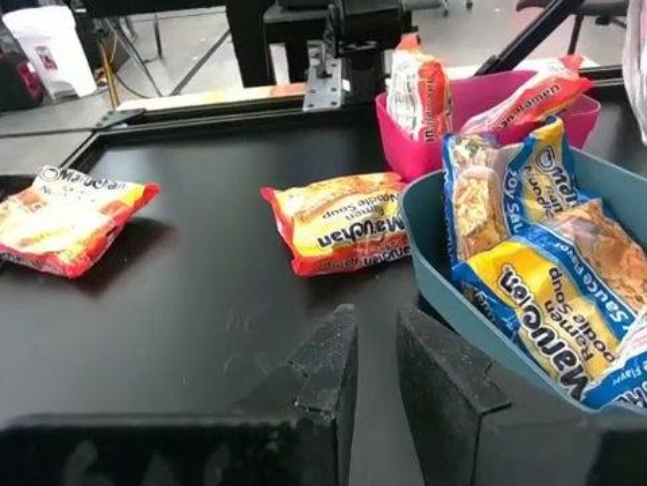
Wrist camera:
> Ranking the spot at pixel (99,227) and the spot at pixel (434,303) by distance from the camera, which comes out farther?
The spot at pixel (99,227)
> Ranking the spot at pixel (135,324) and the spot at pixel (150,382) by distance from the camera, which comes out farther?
The spot at pixel (135,324)
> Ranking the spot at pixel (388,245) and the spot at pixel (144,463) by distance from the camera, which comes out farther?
The spot at pixel (388,245)
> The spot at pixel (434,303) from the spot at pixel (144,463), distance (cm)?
~26.6 cm
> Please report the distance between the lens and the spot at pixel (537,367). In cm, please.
~20.2 cm
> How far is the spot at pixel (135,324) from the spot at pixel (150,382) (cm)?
~6.0 cm
